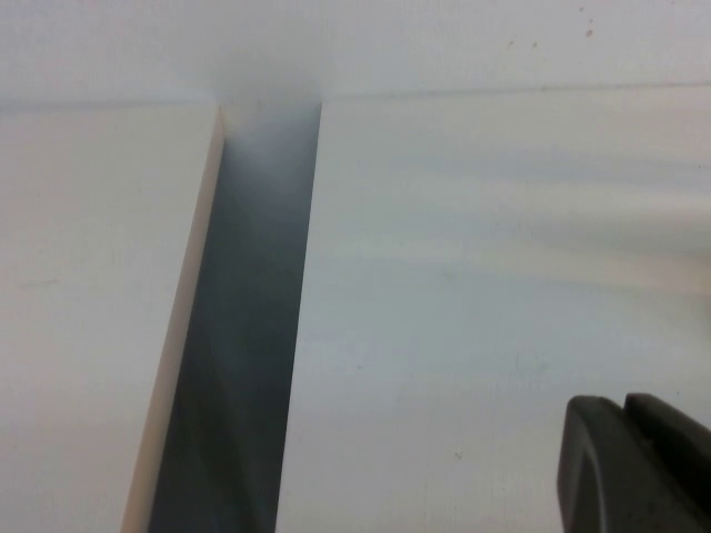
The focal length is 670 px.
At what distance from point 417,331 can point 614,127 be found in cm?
26.0

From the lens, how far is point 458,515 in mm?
262

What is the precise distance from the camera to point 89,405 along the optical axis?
32.2 cm

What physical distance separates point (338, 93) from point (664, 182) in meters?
0.26

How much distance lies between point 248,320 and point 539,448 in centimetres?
45.1

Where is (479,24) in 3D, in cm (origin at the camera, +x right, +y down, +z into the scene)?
(9.8, -19.2, 51.5)

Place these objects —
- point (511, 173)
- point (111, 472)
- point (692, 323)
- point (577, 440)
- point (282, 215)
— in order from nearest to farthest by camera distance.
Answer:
1. point (577, 440)
2. point (111, 472)
3. point (692, 323)
4. point (511, 173)
5. point (282, 215)

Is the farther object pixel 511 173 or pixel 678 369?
pixel 511 173

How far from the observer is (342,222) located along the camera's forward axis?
0.42 m

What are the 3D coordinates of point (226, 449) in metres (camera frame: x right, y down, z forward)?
(-0.151, 0.209, 0.810)

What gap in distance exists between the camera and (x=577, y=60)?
0.53m

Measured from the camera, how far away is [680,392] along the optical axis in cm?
30.1

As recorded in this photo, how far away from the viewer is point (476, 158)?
46.9cm

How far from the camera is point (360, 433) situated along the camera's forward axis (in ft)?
0.96

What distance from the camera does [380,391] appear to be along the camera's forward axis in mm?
310

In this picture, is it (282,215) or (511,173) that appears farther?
(282,215)

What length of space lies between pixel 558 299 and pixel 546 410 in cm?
7.5

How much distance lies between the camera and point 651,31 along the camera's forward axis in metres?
0.51

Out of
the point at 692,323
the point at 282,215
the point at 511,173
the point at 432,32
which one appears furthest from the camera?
the point at 282,215

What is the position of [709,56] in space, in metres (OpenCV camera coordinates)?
(0.277, -0.170, 0.522)

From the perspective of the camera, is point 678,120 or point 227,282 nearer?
point 678,120

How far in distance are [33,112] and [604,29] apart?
47.1cm

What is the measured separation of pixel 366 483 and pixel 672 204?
269 mm
